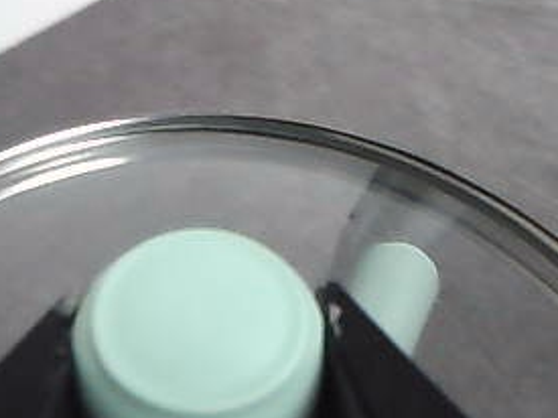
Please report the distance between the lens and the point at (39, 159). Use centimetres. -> 19.0 centimetres
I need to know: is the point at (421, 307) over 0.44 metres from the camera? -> no
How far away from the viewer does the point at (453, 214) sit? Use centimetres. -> 19.0 centimetres
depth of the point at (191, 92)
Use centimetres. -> 62.6 centimetres
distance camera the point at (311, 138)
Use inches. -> 7.8 inches
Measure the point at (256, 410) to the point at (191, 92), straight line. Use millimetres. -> 534 millimetres
